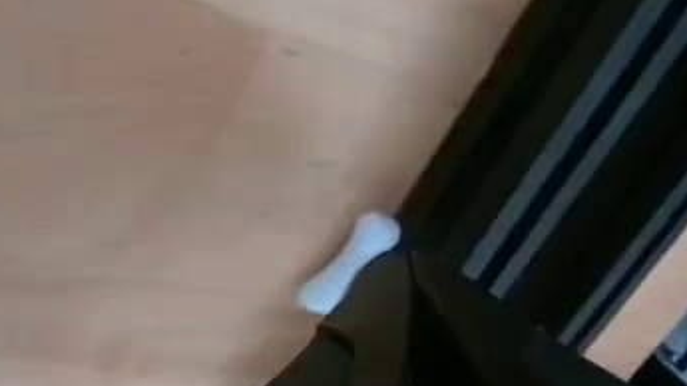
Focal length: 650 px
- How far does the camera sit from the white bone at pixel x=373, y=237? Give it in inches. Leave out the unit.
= 5.1
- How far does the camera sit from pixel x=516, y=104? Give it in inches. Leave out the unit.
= 4.6
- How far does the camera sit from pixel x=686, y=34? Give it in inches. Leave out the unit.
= 4.4
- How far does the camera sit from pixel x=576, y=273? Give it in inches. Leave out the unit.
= 6.2
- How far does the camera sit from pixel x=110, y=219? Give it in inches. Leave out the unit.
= 3.9
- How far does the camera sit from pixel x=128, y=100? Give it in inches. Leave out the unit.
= 3.5
